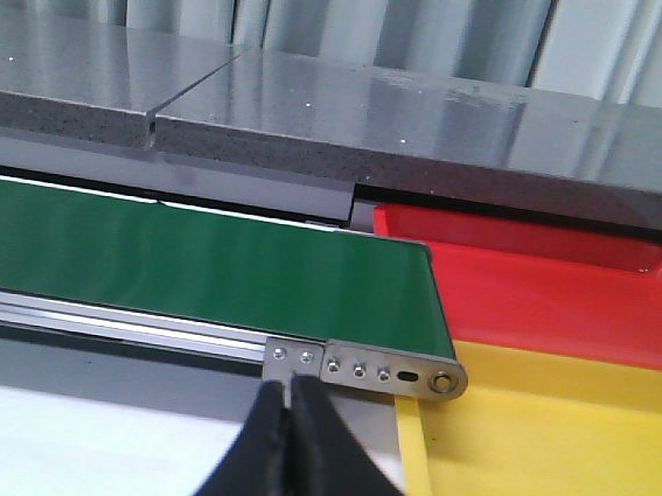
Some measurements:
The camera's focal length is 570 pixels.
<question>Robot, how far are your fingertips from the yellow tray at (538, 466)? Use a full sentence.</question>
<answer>The distance from the fingertips to the yellow tray is 0.290 metres.</answer>
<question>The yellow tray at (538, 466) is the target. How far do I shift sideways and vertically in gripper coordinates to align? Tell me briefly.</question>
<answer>The gripper should go 0.149 metres right and 0.164 metres down.</answer>
